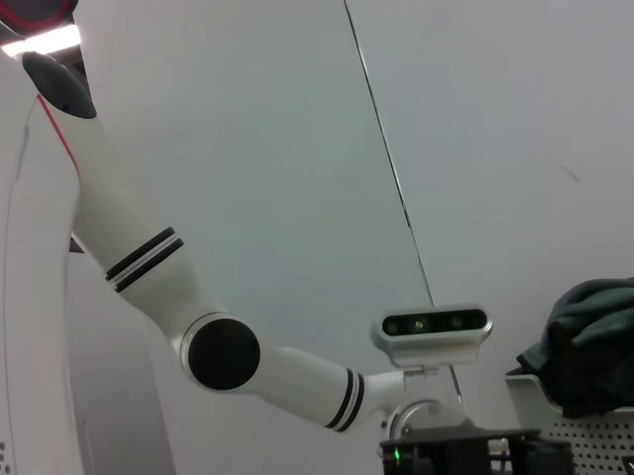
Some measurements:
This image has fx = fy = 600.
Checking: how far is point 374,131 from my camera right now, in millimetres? Seen from the camera, point 374,131 lies at a depth of 861 mm.
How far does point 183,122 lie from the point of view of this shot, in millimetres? Point 183,122 is at a depth of 863 mm.
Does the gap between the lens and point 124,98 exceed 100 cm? no
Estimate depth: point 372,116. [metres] From the lens, point 372,116 is about 0.86 m away.
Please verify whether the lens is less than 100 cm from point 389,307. yes
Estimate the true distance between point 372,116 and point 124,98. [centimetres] The real-world distance between point 372,116 and point 124,98 is approximately 36 cm.
